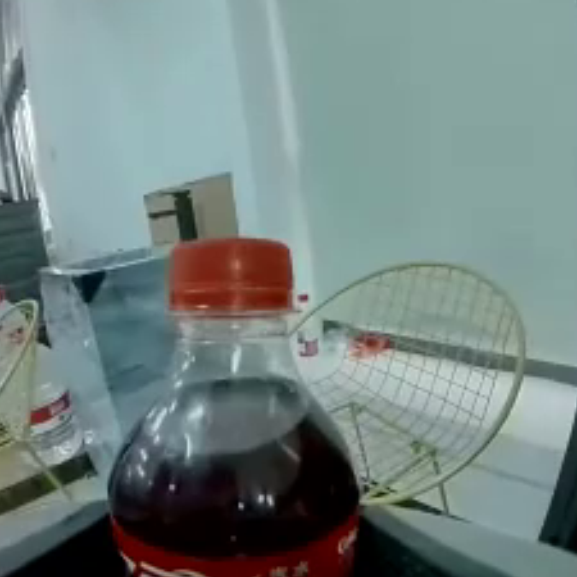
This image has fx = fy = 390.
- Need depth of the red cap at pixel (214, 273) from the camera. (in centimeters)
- Around 9.3 cm.
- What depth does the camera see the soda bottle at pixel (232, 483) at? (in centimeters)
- That's 8.0 cm.
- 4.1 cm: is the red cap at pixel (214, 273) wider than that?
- no
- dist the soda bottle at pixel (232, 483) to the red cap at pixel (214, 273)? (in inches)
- Straight line: 1.9 in.
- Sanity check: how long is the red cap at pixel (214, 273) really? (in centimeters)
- 3.0 cm, roughly.
